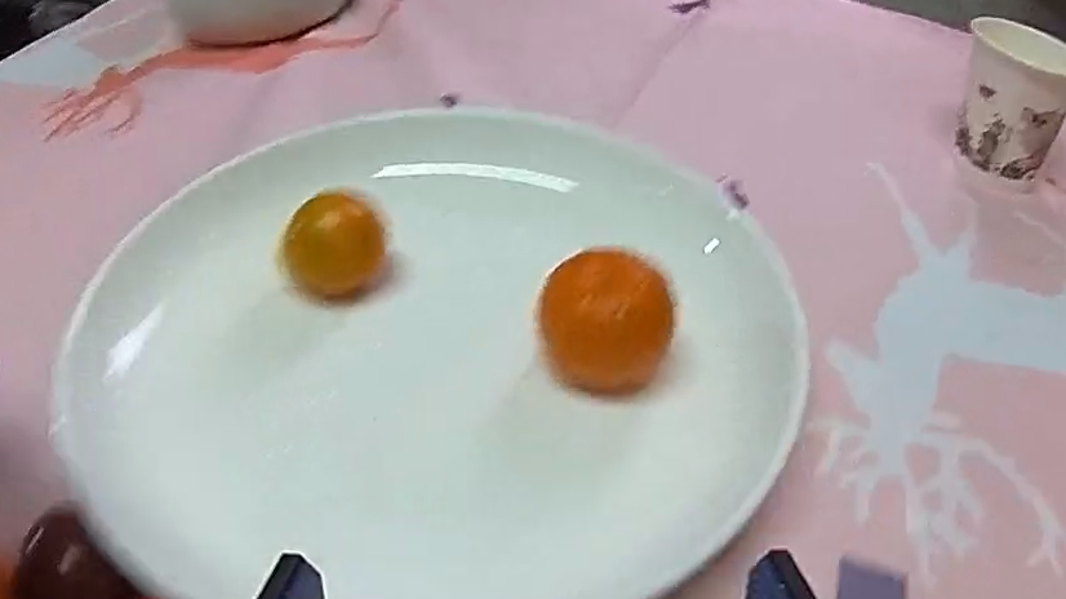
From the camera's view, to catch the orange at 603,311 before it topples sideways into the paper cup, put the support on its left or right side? right
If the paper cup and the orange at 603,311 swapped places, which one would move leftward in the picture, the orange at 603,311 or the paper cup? the paper cup
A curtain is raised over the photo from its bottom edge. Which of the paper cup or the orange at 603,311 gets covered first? the orange
